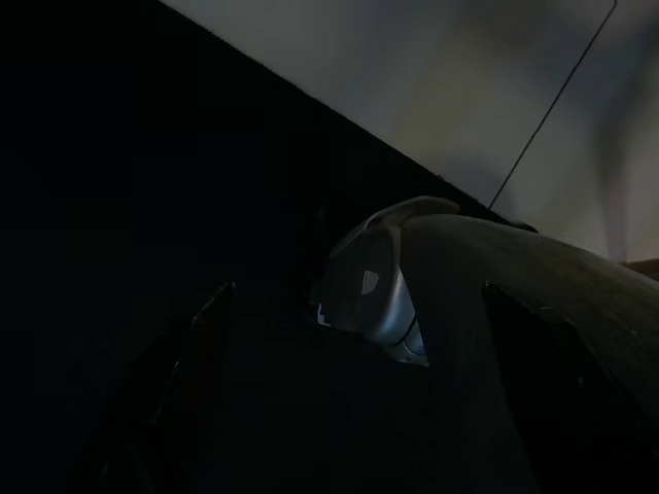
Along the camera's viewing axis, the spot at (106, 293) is 52 cm out.
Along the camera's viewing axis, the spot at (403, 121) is 59 cm out.
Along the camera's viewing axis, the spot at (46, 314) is 52 cm out.
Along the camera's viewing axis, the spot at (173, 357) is 8 cm out.
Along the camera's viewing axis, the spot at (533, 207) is 63 cm out.
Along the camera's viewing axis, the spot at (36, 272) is 51 cm out.
